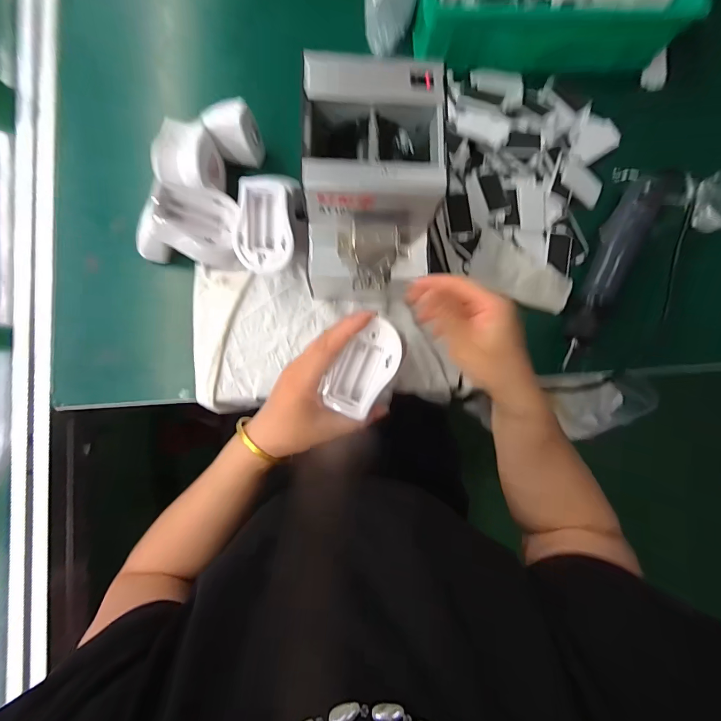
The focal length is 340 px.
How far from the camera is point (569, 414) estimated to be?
2.645ft

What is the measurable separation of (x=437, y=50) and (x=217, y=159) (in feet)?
0.991

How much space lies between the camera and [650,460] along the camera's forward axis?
141.5 cm

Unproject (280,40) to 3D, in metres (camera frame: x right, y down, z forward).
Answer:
(-0.122, -0.487, 0.520)

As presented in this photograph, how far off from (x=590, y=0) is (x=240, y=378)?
66.3cm

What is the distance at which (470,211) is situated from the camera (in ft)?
1.422

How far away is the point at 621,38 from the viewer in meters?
0.427

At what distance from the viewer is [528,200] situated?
44.0 cm

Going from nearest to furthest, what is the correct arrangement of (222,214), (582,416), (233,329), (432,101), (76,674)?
(76,674) < (432,101) < (222,214) < (233,329) < (582,416)

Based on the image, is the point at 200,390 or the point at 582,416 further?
the point at 582,416

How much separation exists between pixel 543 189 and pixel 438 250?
167 millimetres

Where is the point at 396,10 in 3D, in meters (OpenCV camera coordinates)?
(0.045, -0.440, 0.430)

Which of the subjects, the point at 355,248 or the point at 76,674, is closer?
the point at 76,674

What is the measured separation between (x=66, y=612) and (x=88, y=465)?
0.160 m

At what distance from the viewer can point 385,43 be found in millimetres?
455

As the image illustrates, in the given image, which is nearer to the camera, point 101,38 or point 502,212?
point 502,212

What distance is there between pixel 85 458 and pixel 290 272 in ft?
1.165

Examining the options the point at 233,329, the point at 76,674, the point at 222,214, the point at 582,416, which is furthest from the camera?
the point at 582,416

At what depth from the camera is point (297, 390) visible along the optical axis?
298 mm

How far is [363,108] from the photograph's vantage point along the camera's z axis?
0.313 meters

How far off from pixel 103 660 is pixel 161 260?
0.365 meters

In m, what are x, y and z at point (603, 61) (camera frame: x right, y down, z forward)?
(0.322, -0.396, 0.453)

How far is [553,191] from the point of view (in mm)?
441
